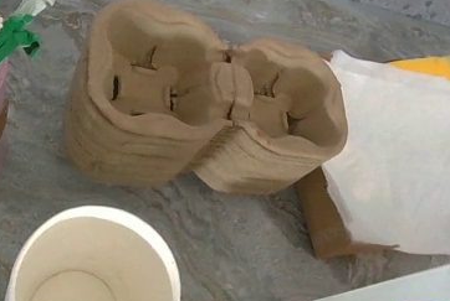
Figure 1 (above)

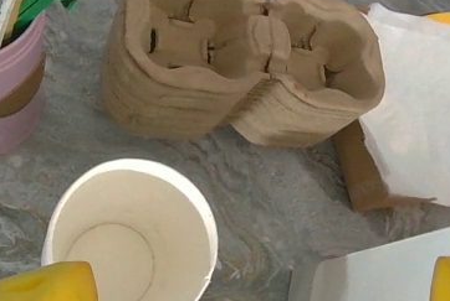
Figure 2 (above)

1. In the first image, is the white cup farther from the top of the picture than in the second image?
Yes.
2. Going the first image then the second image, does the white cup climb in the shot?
Yes.
